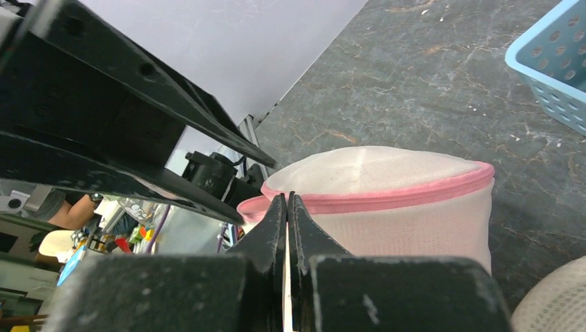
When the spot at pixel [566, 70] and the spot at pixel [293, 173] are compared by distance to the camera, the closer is the spot at pixel [293, 173].
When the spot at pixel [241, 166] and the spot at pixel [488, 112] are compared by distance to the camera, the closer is the spot at pixel [488, 112].
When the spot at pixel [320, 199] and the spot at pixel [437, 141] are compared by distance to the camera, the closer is the spot at pixel [320, 199].
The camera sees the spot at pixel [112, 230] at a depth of 130.7 cm.
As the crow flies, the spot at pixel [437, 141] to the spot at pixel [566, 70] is 12.6 cm.
